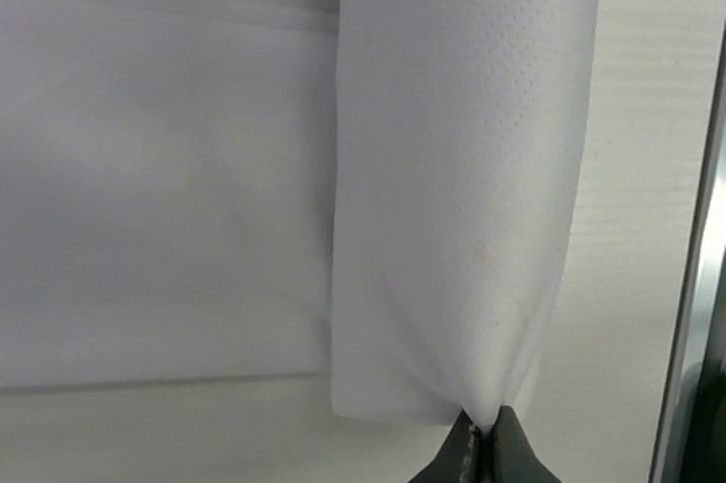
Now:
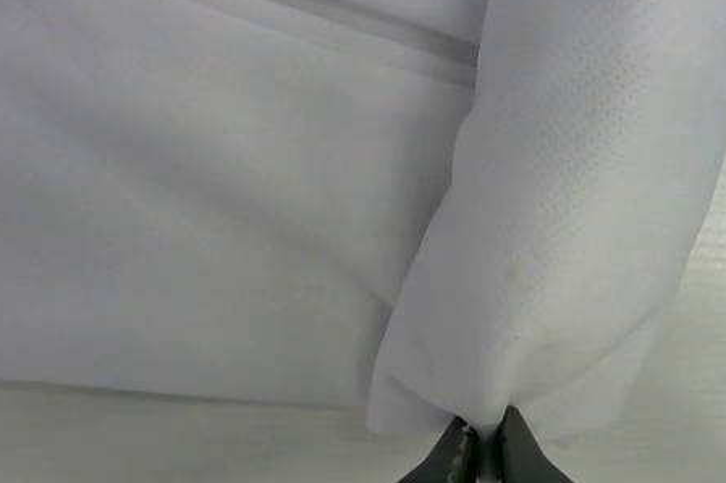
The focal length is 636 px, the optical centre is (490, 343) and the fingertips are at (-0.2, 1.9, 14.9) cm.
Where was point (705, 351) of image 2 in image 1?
[572, 303]
